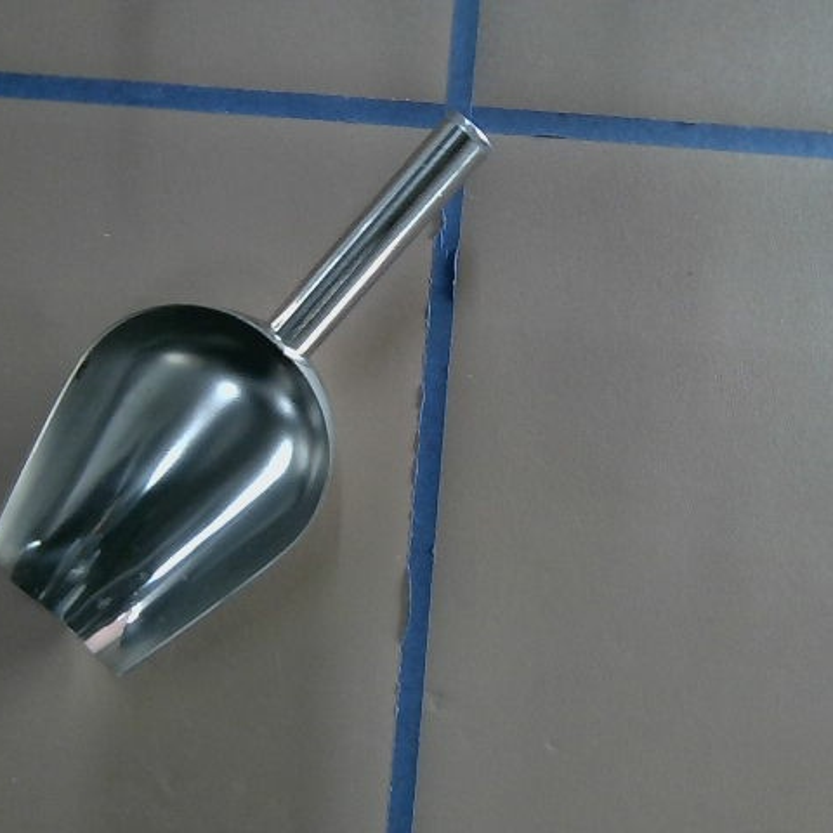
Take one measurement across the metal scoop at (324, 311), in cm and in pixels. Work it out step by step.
Actual size ≈ 23.2 cm
Opposite edges: (37, 599), (488, 148)
Apparent size = √((488 - 37)² + (599 - 148)²) = 638 px
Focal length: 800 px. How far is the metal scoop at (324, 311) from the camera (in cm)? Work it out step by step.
Depth = focal length × actual size / apparent size = 800 × 23.2 / 638 = 29.1 cm
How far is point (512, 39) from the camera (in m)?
0.315
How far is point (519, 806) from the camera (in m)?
0.319
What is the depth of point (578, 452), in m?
0.317
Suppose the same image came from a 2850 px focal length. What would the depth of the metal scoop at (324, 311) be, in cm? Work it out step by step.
Depth = focal length × actual size / apparent size = 2850 × 23.2 / 638 = 103.6 cm
